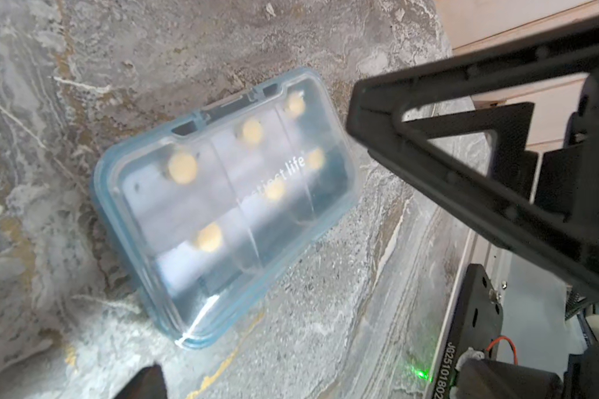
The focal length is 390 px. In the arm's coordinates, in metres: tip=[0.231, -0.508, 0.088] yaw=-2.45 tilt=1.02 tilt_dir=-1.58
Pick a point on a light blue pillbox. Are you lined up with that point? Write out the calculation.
Light blue pillbox: pixel (226, 203)
Spot straight below the gripper: (187, 343)
Gap right in the image ≈ 0.015 m
Gap up in the image ≈ 0.046 m
Image right, in the arm's axes = (cos(yaw), sin(yaw)) = (cos(-2.45), sin(-2.45)) = (-0.770, -0.638)
Image up, in the arm's axes = (-sin(yaw), cos(yaw)) = (0.638, -0.770)
Move = gap right · image right + gap up · image up = 0.015 · (-0.770, -0.638) + 0.046 · (0.638, -0.770) = (0.018, -0.045) m
Target = tip + move = (0.231, -0.508) + (0.018, -0.045) = (0.249, -0.553) m
Length of the move = √(0.018² + (-0.045)²) = 0.048 m
Lined up (within 0.02 m)? 0.048 ≥ 0.02, so no
